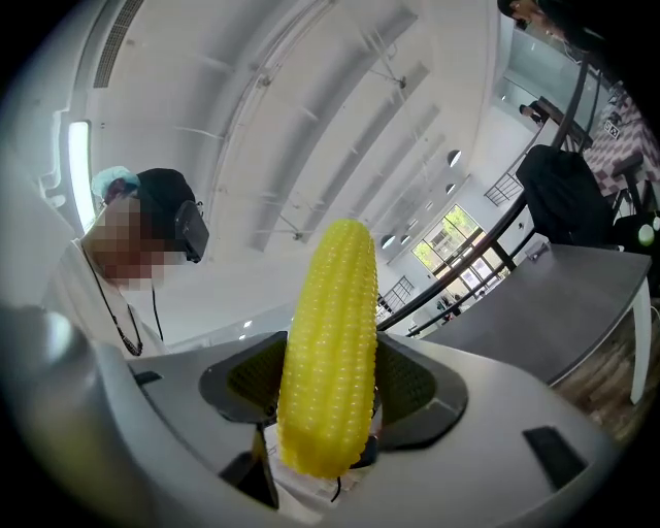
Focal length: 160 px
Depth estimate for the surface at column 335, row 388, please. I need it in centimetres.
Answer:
Depth: 6.7 centimetres.
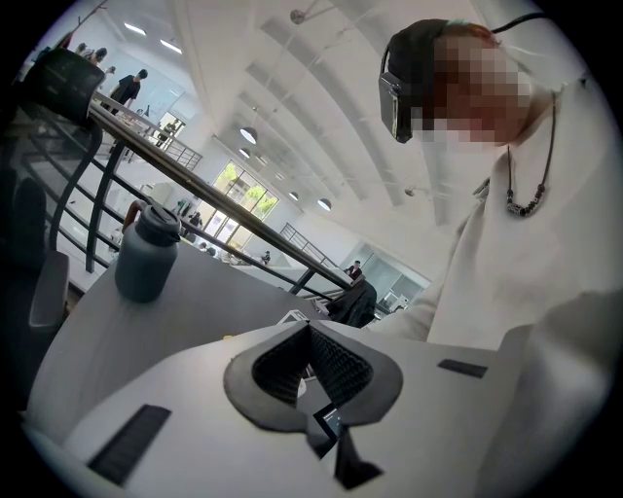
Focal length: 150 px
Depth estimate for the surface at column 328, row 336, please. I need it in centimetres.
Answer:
Depth: 8.3 centimetres.
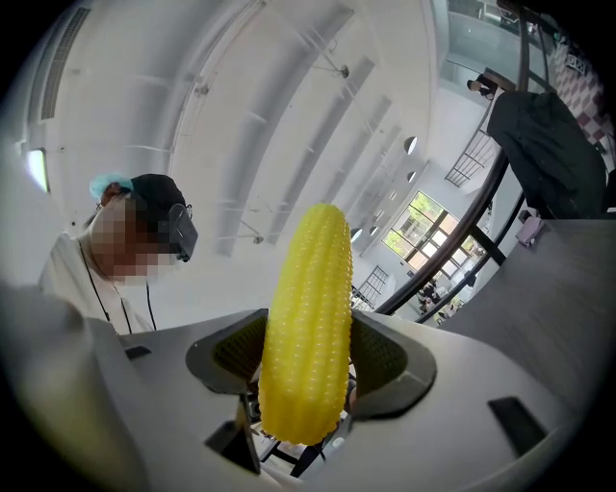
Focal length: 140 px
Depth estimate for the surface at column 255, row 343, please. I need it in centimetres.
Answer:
Depth: 6.8 centimetres.
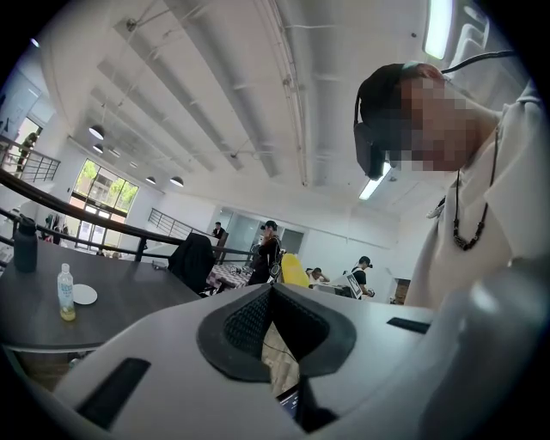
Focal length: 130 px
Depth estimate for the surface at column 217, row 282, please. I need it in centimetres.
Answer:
Depth: 137.5 centimetres.
